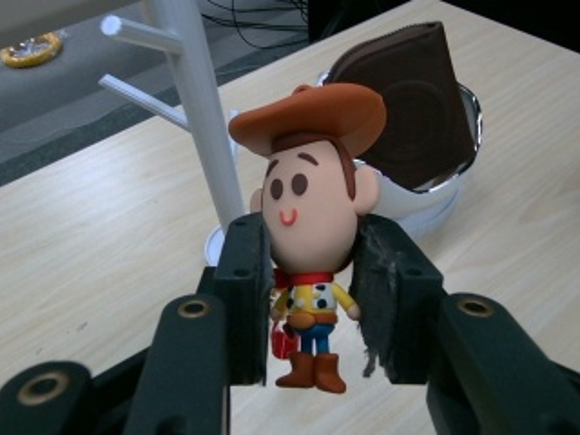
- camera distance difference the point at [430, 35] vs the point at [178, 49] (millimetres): 73
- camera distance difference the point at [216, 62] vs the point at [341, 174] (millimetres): 1655
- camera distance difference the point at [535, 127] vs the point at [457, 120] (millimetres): 140
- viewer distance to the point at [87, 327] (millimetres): 291
